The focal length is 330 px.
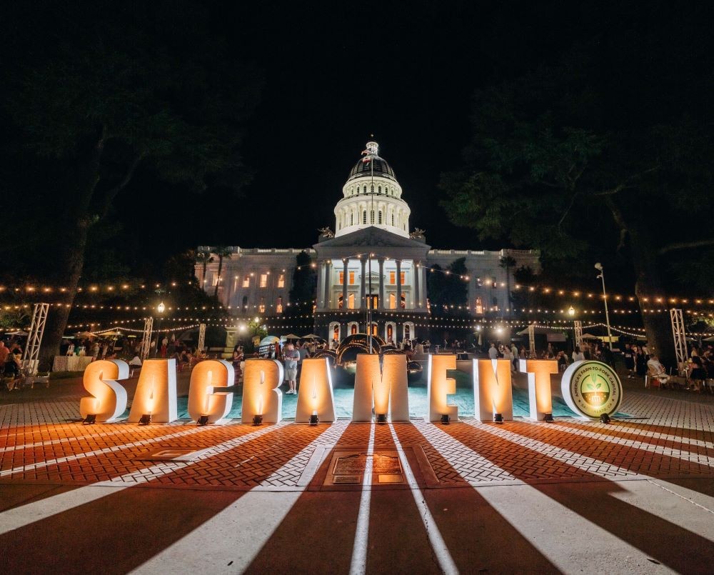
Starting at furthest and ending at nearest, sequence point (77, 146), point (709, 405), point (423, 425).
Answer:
1. point (77, 146)
2. point (709, 405)
3. point (423, 425)

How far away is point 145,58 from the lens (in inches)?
678

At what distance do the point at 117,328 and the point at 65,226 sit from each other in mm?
9295

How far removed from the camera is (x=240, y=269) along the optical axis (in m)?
56.8

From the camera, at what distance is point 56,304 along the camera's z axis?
52.7 ft

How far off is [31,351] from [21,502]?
1534 centimetres

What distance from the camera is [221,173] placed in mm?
21828

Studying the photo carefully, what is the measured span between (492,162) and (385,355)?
51.6 ft

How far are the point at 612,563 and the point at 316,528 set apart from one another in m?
2.07

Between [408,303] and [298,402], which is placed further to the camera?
[408,303]

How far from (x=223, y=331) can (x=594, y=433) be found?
1473 inches

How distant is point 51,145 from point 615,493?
24.0 m

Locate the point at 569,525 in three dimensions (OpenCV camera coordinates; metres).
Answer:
(1.74, 1.95, 2.67)

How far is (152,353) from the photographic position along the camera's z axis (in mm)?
22078

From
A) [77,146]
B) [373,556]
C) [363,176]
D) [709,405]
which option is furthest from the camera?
[363,176]

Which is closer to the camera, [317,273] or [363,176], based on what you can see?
[317,273]

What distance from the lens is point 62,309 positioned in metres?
16.4

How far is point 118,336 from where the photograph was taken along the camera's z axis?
98.9 feet

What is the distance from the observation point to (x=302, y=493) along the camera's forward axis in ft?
11.0

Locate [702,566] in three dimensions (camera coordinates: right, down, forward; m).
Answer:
(2.25, 1.81, 2.11)

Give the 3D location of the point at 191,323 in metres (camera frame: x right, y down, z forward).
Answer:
(-16.21, 3.50, 31.89)

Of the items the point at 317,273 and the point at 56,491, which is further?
the point at 317,273

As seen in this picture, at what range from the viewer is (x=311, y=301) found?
5053cm
